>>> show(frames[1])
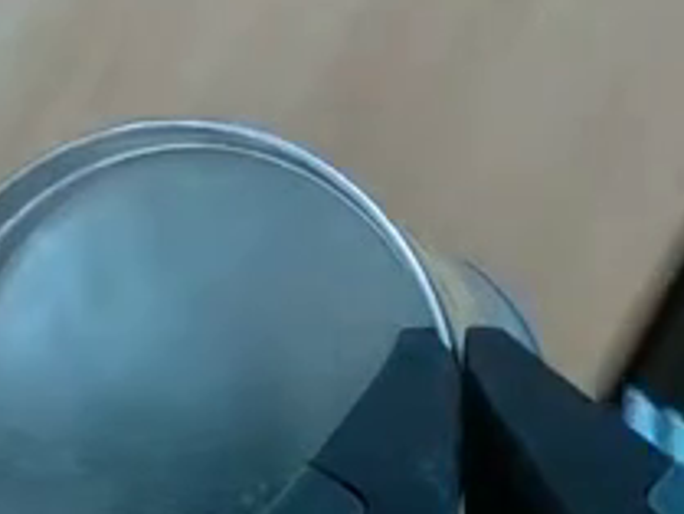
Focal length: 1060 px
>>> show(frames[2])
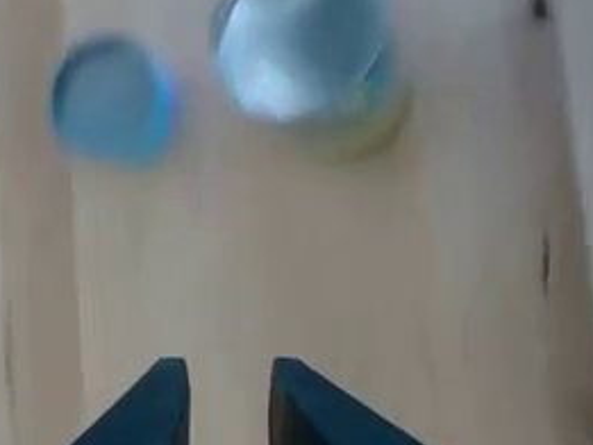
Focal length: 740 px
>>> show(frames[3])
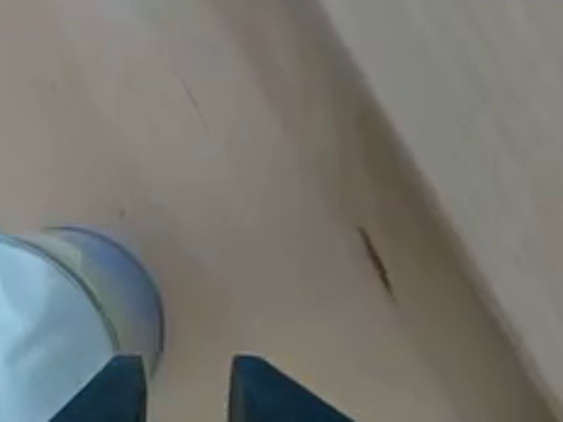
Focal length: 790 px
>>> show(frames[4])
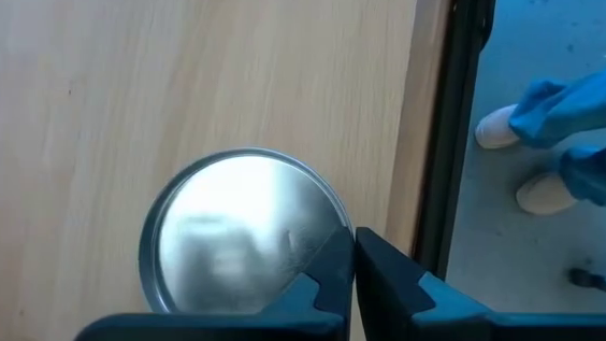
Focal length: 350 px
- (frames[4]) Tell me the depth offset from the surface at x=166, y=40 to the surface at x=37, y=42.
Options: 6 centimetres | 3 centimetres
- 6 centimetres
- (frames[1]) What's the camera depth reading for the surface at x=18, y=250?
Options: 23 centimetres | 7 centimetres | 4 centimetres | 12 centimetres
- 12 centimetres
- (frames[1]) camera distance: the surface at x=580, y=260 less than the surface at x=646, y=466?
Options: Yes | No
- No
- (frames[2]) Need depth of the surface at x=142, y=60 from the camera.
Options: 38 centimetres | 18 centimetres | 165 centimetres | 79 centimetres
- 38 centimetres
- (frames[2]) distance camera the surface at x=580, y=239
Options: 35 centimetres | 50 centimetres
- 35 centimetres
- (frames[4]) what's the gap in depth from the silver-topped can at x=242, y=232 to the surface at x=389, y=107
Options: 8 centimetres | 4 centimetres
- 8 centimetres
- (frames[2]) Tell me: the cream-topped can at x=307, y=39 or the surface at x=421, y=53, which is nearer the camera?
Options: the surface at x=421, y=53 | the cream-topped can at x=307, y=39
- the cream-topped can at x=307, y=39
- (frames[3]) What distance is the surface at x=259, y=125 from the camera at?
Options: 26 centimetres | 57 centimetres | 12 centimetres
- 26 centimetres
